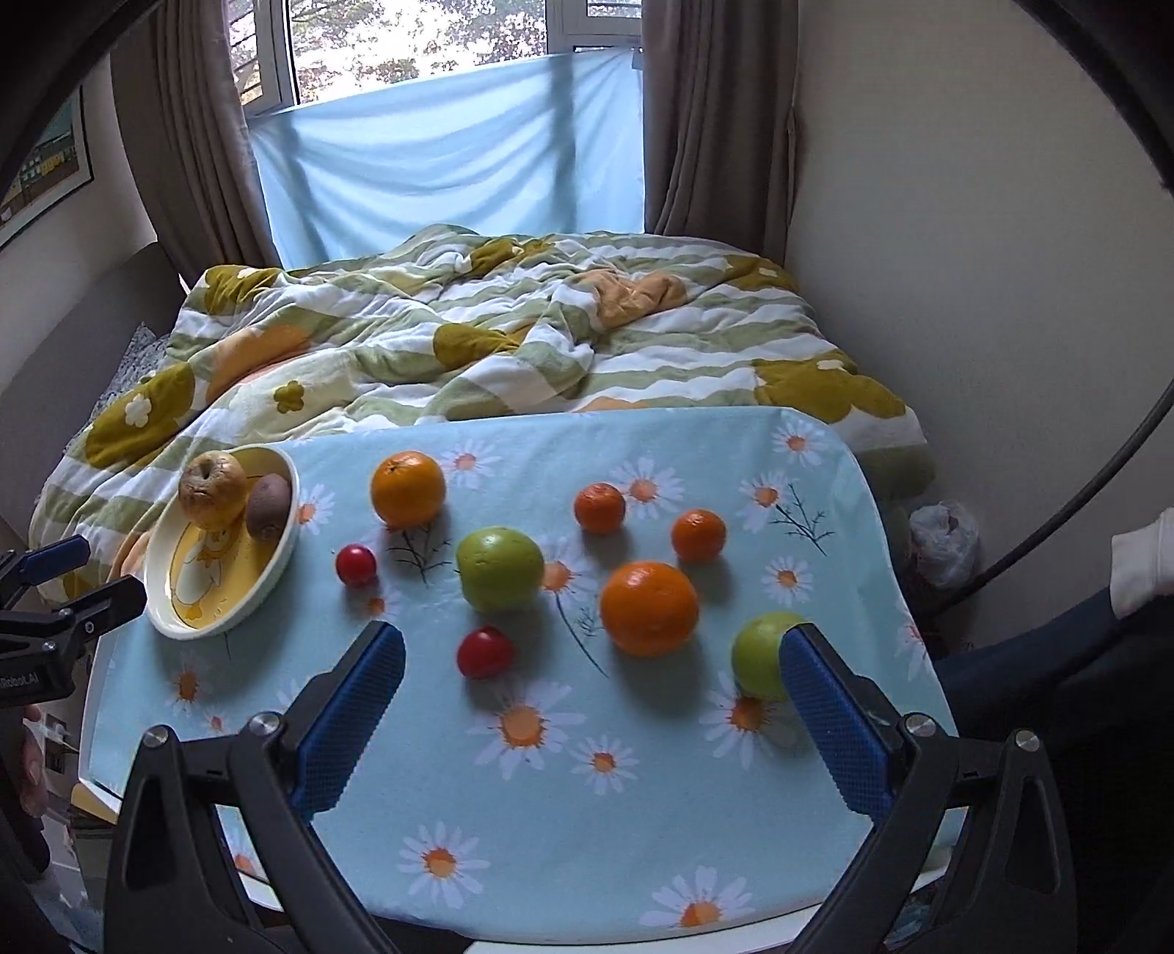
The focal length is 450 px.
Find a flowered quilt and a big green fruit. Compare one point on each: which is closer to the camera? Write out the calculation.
Flowered quilt: pixel (454, 326), depth ≈ 74.3 cm
Big green fruit: pixel (499, 561), depth ≈ 25.5 cm
Compare the depths: 25.5 < 74.3
Closer: big green fruit
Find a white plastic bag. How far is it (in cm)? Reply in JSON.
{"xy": [943, 531], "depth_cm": 60.6}
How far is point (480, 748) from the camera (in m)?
0.23
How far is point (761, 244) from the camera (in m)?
1.21
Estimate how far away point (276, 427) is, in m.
0.67
